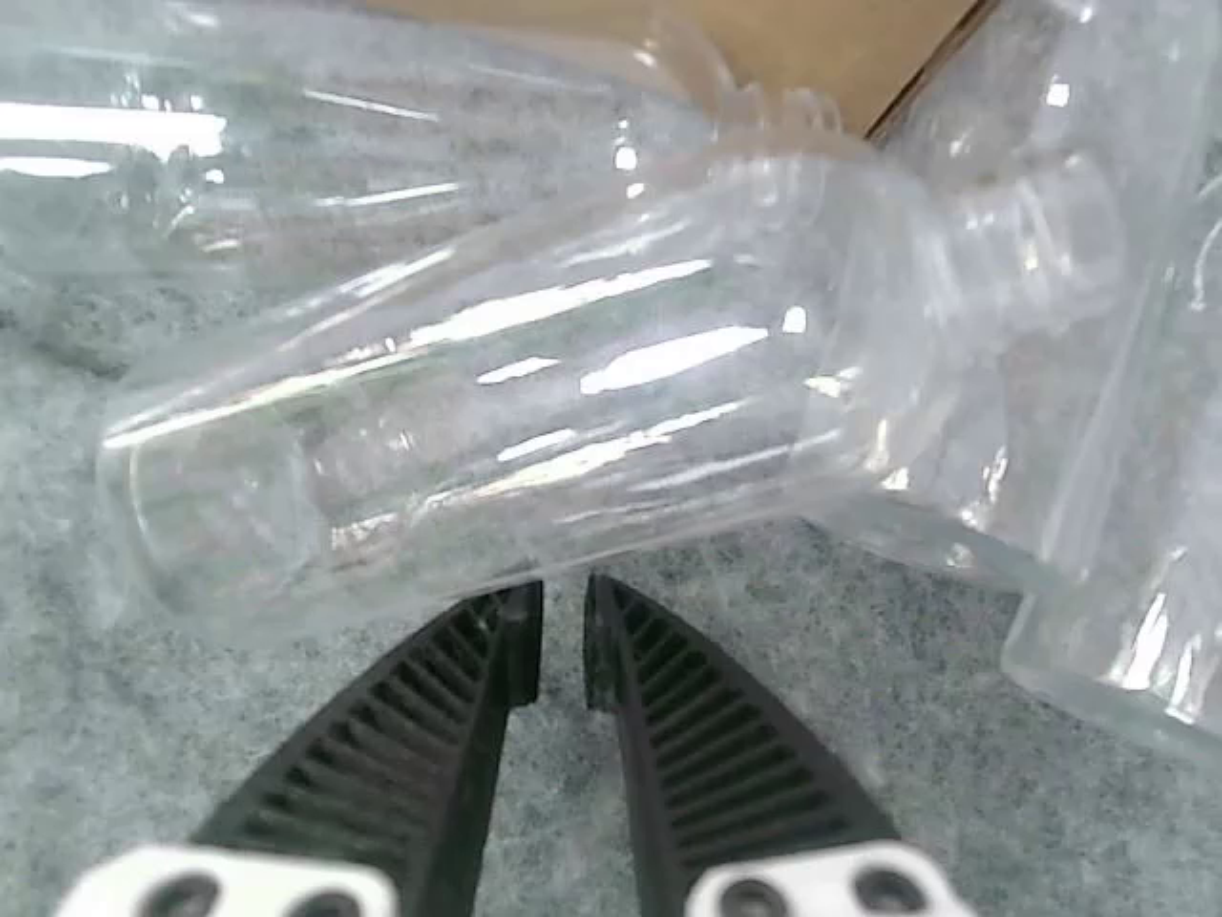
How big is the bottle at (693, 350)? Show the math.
True size ≈ 17.3 cm
Endpoints: (134, 565), (1108, 192)
Size in pixels = √((1108 - 134)² + (565 - 192)²) = 1043 px
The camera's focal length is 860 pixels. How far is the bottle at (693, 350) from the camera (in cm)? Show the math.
Depth = focal length × true size / size in pixels = 860 × 17.3 / 1043 = 14.3 cm
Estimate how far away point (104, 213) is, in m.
0.138
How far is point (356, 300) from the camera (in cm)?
14.0
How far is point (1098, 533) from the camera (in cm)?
14.7
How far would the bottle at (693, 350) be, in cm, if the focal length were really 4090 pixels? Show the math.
Depth = focal length × true size / size in pixels = 4090 × 17.3 / 1043 = 67.8 cm
